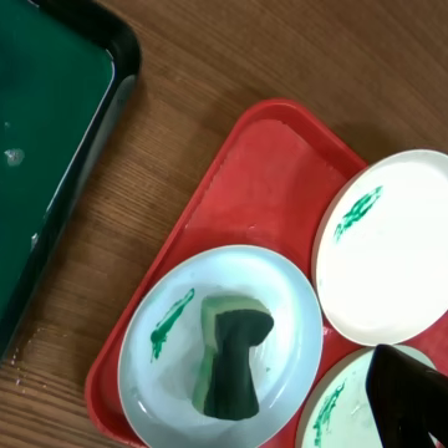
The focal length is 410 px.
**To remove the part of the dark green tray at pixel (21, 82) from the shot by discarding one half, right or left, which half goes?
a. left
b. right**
a

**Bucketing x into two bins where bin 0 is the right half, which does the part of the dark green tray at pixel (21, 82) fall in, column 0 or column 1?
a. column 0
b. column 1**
b

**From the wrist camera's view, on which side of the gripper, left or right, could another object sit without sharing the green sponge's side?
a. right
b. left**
b

